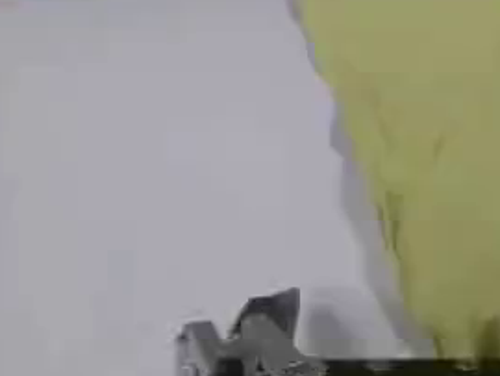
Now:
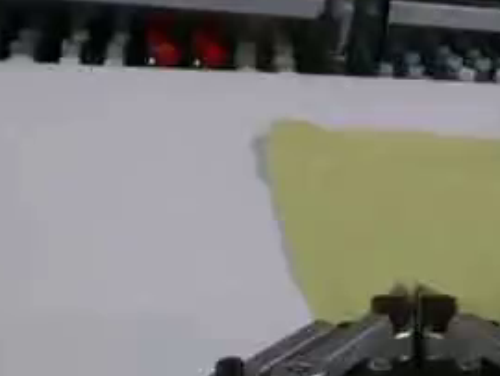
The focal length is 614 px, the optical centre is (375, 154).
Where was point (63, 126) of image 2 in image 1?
[111, 29]
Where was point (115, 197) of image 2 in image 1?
[160, 73]
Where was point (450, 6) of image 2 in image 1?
out of view
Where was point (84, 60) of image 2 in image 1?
hidden
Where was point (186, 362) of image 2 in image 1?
[226, 174]
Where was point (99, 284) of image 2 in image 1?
[151, 130]
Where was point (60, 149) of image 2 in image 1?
[110, 45]
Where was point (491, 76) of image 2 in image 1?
out of view
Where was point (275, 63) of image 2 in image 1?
out of view
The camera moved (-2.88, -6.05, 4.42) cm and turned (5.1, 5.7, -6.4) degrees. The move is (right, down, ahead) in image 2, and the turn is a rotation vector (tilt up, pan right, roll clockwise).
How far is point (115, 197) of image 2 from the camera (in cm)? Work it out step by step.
In image 1: (160, 73)
Lens distortion: small
With the camera's turn undone = (160, 73) rotated by (-5.1, -5.7, 6.4) degrees = (99, 98)
Parallax in y = 98 − 197 = -99 px
Pixels from centre = 98 − 154 = -56 px
Depth = (focal length × move down − pixels from centre × move ahead) / parallax = (614 × (-6.05) − (-56) × 4.42) / (-99) = (-3714.7 − (-247.52)) / (-99) = -3467.18 / (-99) = 35.0 cm
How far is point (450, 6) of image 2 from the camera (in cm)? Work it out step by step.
In image 1: out of view, so can't triangulate
Estimated depth ≈ 110.0 cm
